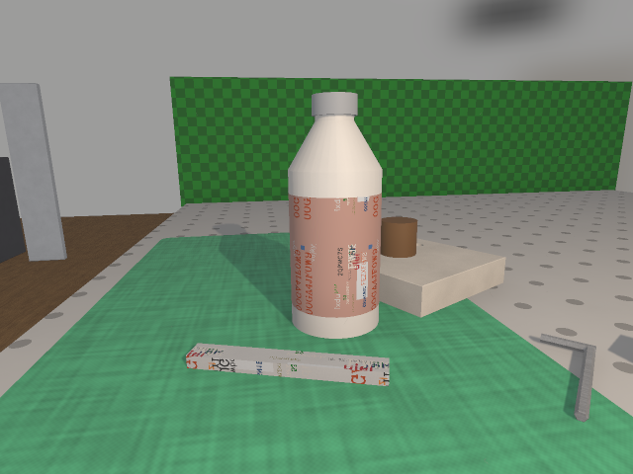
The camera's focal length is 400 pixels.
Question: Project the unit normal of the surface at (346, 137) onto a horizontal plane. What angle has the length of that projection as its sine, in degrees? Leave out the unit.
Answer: 59

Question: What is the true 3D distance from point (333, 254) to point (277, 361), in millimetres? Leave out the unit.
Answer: 73

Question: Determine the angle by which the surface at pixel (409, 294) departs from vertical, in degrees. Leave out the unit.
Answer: 0

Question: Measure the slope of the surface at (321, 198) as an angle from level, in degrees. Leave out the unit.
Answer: 89

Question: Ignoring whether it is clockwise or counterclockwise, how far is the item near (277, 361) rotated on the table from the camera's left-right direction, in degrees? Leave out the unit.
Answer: 10

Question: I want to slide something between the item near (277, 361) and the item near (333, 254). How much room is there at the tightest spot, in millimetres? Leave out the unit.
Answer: 33

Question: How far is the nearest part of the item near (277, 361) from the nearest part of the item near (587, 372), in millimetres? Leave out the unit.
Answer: 85

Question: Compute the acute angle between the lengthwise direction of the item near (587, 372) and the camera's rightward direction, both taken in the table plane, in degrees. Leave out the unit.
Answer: 53

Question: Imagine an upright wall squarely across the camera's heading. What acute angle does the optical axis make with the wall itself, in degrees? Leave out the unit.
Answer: 77

